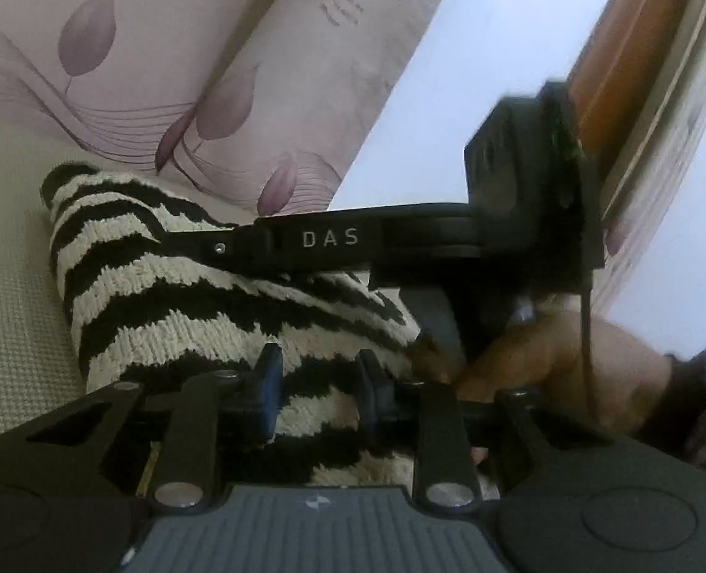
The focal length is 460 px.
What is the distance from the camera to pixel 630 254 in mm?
1338

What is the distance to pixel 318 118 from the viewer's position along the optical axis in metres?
0.523

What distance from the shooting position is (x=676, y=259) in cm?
135.6

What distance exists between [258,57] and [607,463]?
0.449 meters

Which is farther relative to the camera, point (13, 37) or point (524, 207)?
point (13, 37)

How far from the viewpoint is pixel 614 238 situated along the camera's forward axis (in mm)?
1215

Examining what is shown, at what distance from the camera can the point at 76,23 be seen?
1.014 feet

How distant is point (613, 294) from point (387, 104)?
1233 millimetres

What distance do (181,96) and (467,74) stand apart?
466 mm

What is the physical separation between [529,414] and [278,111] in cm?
46.0

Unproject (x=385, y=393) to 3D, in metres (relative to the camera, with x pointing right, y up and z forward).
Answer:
(0.008, -0.024, 0.104)

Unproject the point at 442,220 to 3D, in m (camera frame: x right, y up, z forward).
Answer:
(0.032, 0.023, 0.161)

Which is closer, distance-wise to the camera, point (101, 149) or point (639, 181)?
point (101, 149)

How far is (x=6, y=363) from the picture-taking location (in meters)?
0.123

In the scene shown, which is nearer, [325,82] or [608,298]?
[325,82]

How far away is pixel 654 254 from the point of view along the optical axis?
4.629 feet

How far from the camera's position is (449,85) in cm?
66.5

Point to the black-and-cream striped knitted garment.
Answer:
(173, 296)
